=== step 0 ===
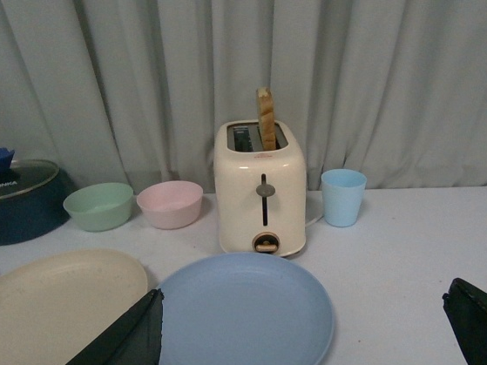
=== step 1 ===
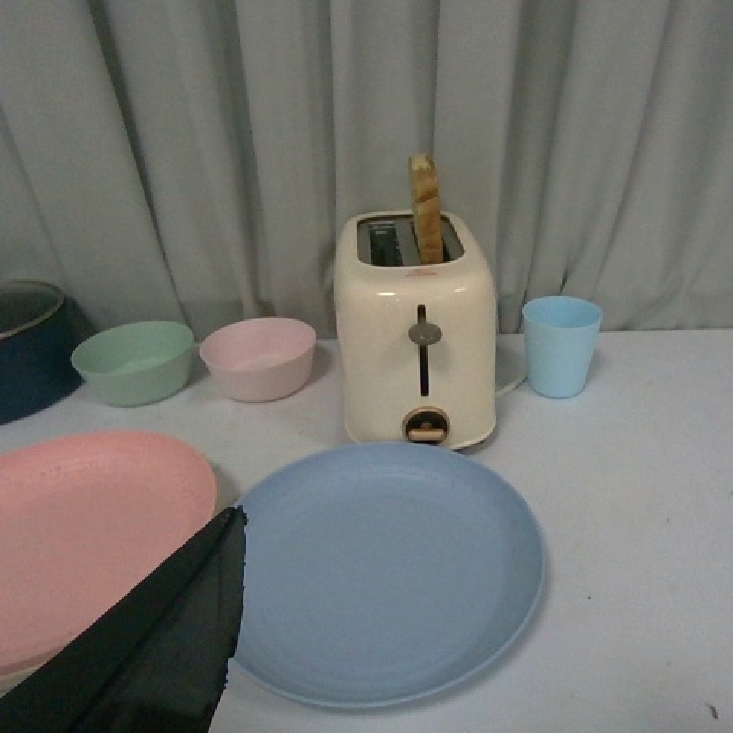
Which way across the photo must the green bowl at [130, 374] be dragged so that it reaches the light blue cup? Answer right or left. right
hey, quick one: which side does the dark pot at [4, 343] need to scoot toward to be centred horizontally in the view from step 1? right
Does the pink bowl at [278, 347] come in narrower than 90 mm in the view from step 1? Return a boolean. false
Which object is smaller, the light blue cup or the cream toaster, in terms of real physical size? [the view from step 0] the light blue cup
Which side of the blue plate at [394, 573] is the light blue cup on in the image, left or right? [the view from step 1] right
